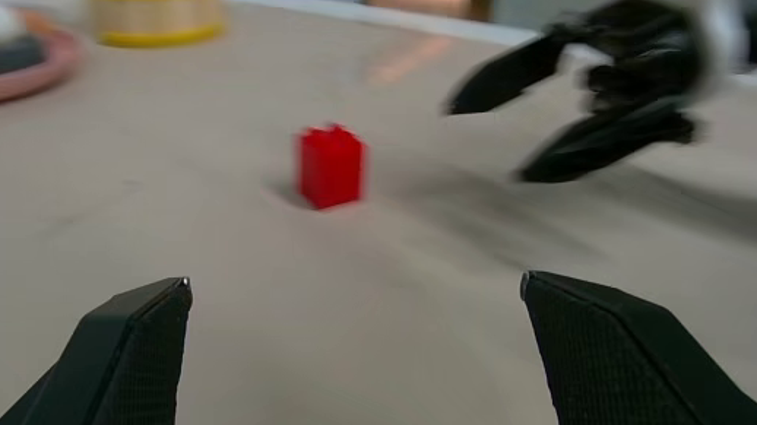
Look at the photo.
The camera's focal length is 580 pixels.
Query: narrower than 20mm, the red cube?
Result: No
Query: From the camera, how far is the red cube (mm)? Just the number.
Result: 332
